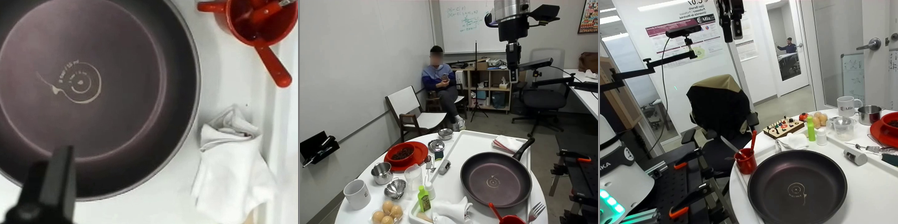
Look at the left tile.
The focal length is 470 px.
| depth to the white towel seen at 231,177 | 64 centimetres |
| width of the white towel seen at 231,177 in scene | 12 centimetres |
